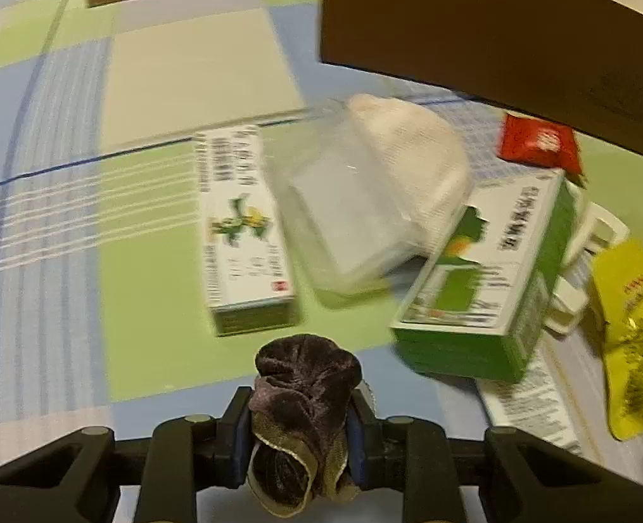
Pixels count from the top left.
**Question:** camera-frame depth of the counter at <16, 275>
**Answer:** 23.1 cm

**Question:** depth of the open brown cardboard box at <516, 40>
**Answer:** 29.1 cm

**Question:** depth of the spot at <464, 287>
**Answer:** 19.4 cm

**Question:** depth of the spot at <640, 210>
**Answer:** 29.2 cm

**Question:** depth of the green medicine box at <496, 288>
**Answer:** 18.3 cm

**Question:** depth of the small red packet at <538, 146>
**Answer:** 29.6 cm

